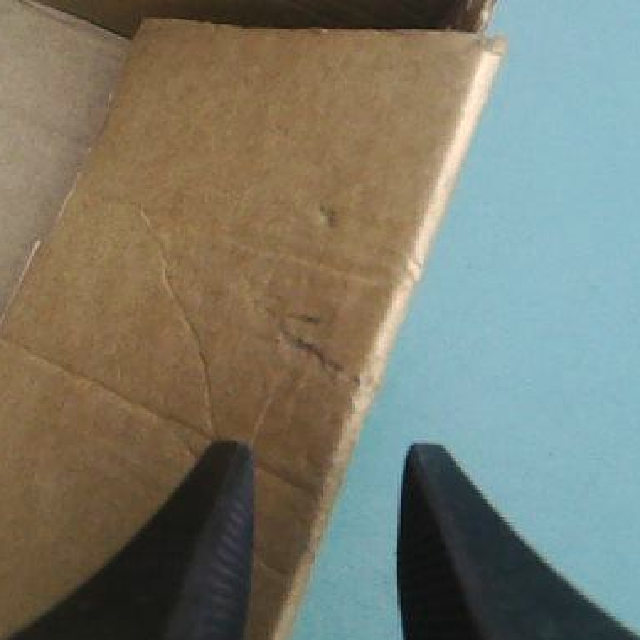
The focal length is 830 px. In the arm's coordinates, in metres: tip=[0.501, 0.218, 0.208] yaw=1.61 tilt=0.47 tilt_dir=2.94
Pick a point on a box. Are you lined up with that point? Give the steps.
Box: at (202, 339)
Going straight down, the gripper lands at: (326, 501)
Offset right in the picture ≈ -0.019 m
Offset up in the picture ≈ 0.024 m
Picture right, in the arm's axes = (cos(yaw), sin(yaw)) = (cos(1.61), sin(1.61)) = (-0.039, 0.999)
Picture up, in the arm's axes = (-sin(yaw), cos(yaw)) = (-0.999, -0.039)
Move = offset right * picture right + offset up * picture up = -0.019 * (-0.039, 0.999) + 0.024 * (-0.999, -0.039) = (-0.023, -0.020) m
Goal = tip + move = (0.501, 0.218) + (-0.023, -0.020) = (0.478, 0.198) m
Length of the move = sqrt((-0.023)^2 + (-0.020)^2) = 0.030 m
Lined up (within 0.02 m)? 0.030 >= 0.02, so no
